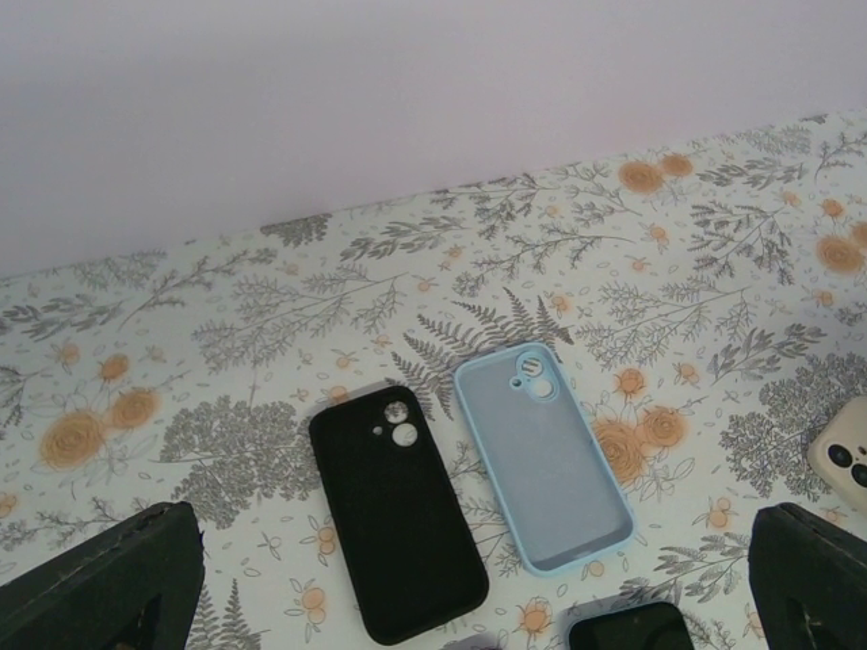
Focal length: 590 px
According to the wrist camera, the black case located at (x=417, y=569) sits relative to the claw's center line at 21 cm down.
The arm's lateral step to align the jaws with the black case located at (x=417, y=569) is 3 cm left.
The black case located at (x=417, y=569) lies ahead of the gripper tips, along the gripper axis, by 18 cm.
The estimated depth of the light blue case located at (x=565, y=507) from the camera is 38 cm.
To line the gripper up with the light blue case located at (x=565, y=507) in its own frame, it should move 6 cm right and 20 cm down.
